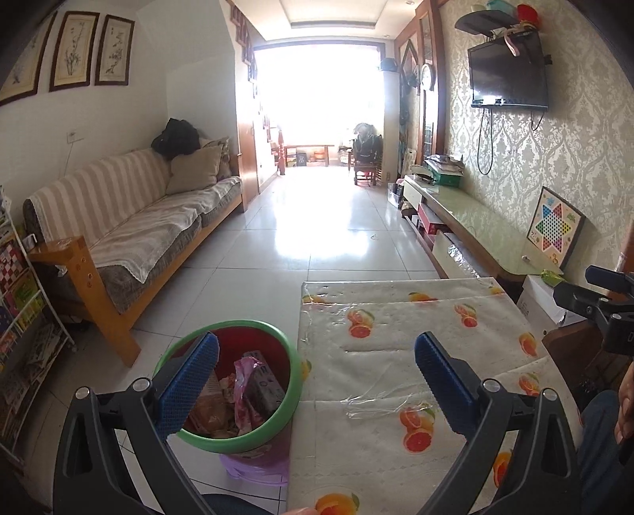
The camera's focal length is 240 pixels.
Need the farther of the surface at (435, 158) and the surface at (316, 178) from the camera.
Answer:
the surface at (316, 178)
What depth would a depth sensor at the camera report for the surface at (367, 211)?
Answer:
approx. 2.3 metres
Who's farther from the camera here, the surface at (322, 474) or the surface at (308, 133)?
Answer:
the surface at (308, 133)
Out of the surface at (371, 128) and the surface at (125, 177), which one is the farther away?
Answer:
the surface at (371, 128)
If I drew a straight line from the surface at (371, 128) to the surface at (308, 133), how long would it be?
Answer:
approx. 1.5 metres
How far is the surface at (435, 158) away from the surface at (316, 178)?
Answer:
approx. 2.2 metres
